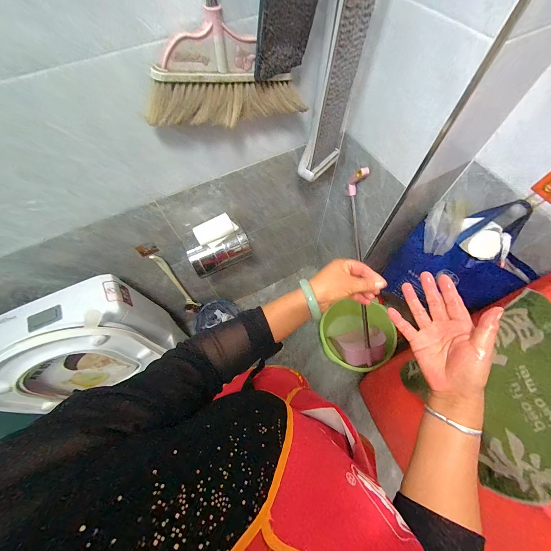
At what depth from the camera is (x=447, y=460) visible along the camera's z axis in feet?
0.948

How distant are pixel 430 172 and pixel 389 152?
11.9 cm

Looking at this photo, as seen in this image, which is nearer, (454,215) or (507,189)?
(507,189)

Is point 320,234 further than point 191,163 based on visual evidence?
Yes

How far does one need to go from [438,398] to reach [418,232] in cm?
60.9

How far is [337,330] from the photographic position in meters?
1.363

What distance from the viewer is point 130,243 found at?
2.460 ft

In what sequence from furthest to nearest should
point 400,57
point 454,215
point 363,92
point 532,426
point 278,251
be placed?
1. point 278,251
2. point 454,215
3. point 363,92
4. point 400,57
5. point 532,426

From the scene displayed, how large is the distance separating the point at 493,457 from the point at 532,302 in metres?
0.309

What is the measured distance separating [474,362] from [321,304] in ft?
0.615

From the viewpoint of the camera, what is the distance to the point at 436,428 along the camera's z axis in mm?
302

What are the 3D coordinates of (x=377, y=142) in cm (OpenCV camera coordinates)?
(28.3, -37.1, 68.1)

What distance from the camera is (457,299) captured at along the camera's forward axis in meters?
0.324

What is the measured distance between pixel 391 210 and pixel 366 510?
2.341 ft

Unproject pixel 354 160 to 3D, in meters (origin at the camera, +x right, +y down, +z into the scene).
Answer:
(0.252, -0.369, 0.785)

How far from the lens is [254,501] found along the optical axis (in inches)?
6.78

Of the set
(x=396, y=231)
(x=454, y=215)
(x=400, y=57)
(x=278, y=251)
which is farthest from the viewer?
(x=278, y=251)

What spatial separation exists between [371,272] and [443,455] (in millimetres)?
239

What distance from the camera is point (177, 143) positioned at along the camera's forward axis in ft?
1.865

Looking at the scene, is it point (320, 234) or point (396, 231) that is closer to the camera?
point (396, 231)

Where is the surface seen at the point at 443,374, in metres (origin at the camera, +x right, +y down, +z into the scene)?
(0.215, 0.127, 0.314)

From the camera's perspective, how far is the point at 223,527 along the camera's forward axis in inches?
6.00

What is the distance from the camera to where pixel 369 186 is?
0.781 m
